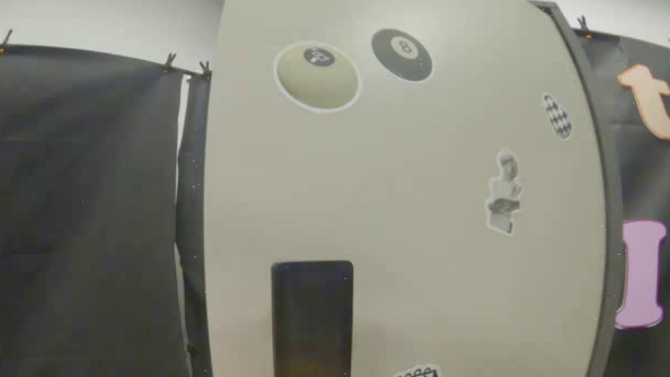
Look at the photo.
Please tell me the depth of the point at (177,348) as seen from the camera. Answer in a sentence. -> From the lens, the point at (177,348) is about 39.8 in away.
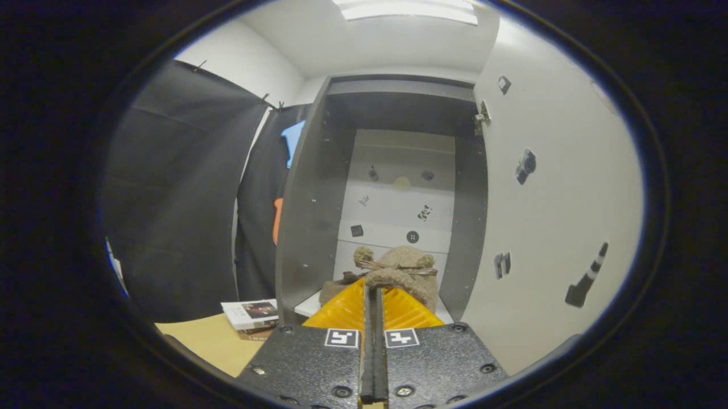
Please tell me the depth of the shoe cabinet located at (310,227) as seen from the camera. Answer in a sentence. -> From the lens, the shoe cabinet located at (310,227) is about 15.7 in away.
